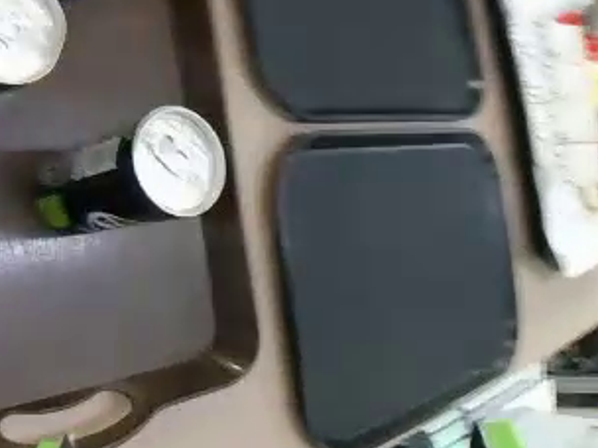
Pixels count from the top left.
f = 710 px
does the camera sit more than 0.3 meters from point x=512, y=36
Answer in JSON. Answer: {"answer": true}
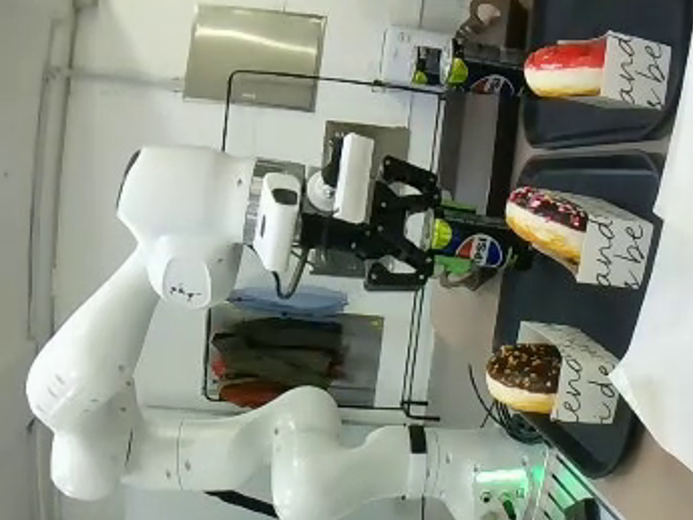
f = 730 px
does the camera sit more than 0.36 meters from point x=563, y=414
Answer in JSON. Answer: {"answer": true}
